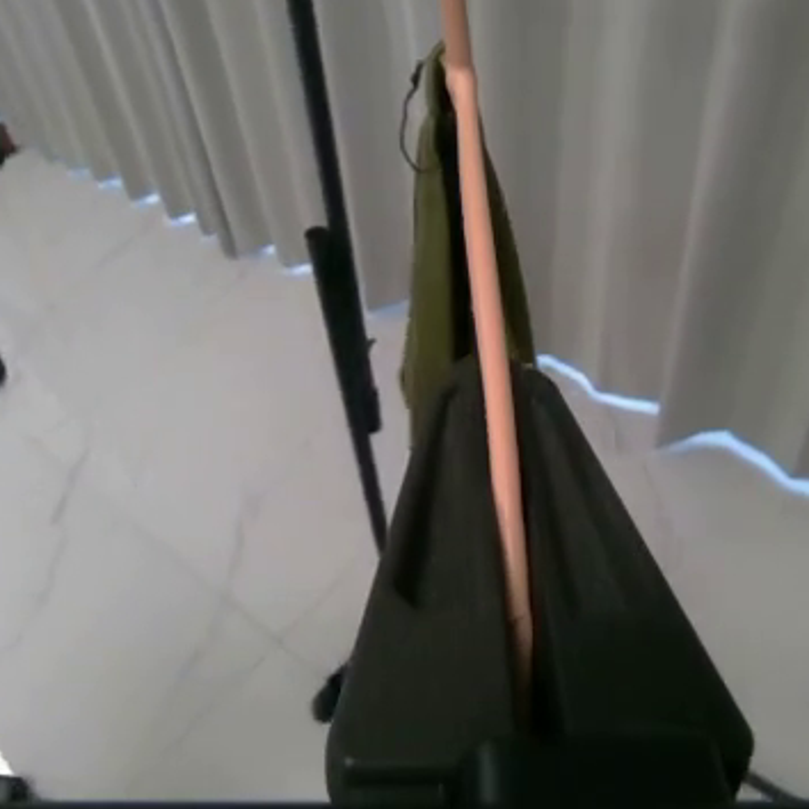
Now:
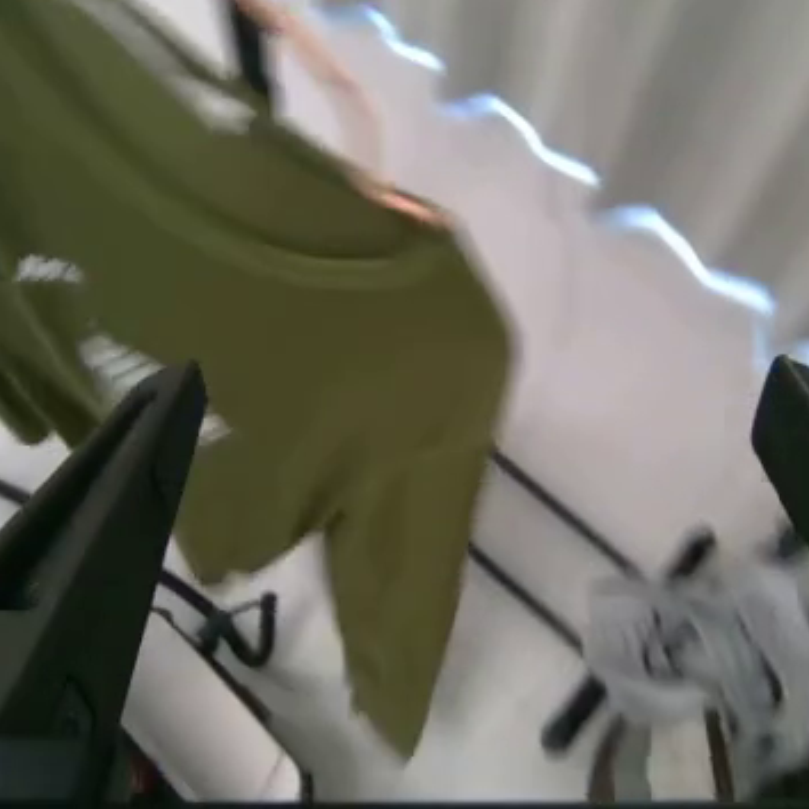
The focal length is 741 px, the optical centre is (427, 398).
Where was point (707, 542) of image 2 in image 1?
out of view
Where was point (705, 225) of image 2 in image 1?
[777, 434]
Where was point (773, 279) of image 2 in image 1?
out of view
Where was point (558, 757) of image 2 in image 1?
out of view
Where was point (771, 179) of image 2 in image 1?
out of view
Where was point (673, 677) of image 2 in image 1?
out of view
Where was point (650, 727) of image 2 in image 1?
out of view
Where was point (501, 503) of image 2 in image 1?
hidden
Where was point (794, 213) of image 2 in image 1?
out of view
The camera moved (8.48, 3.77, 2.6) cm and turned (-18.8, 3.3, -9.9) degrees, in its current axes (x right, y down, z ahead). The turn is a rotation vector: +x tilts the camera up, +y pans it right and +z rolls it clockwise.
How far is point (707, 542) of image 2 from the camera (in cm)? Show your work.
In image 1: out of view, so can't triangulate
Depth by eye ≈ 113.1 cm
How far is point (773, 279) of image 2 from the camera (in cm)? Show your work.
In image 1: out of view, so can't triangulate
Depth by eye ≈ 132.0 cm
